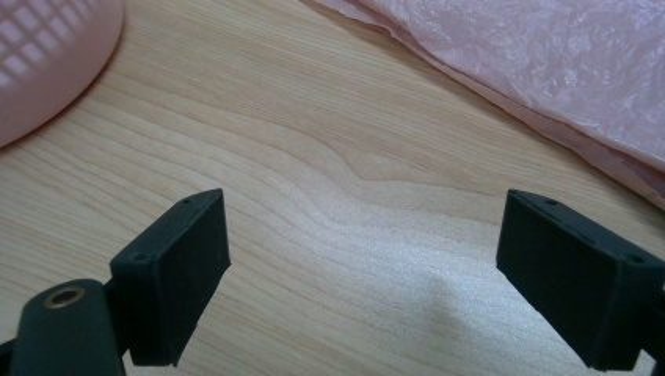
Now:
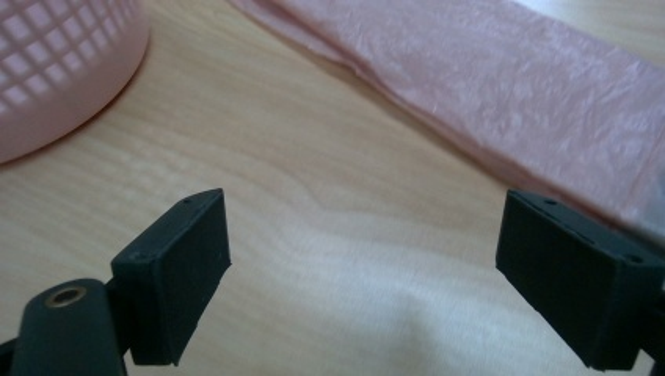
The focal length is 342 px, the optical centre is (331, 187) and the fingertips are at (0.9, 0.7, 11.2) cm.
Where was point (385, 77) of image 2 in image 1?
[422, 39]
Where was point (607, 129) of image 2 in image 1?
out of view
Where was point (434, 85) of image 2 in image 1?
[477, 43]
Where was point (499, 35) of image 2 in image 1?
out of view
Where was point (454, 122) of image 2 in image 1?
[499, 83]
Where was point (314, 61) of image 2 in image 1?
[345, 26]
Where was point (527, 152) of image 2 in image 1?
[584, 112]
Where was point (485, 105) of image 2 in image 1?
[535, 63]
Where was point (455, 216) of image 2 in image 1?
[501, 184]
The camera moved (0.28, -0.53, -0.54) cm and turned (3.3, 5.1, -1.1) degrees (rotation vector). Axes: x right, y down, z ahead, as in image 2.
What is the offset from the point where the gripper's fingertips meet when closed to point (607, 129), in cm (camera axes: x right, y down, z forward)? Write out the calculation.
In image 1: out of view, so can't triangulate
Estimated depth ≈ 18.6 cm
Right of the camera ≈ 15.2 cm
Down from the camera ≈ -3.2 cm
Offset = (right, down, depth) - fingertips = (15.2, -3.2, 18.6) - (0.9, 0.7, 11.2) = (14.3, -3.9, 7.4) cm
Would the fingertips close on that exact spot? no
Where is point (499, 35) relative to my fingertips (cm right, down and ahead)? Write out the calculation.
In image 1: out of view, so can't triangulate
Estimated depth ≈ 22.4 cm
Right of the camera ≈ 11.1 cm
Down from the camera ≈ -10.1 cm
Offset = (right, down, depth) - fingertips = (11.1, -10.1, 22.4) - (0.9, 0.7, 11.2) = (10.2, -10.8, 11.2) cm
Would the fingertips close on that exact spot? no
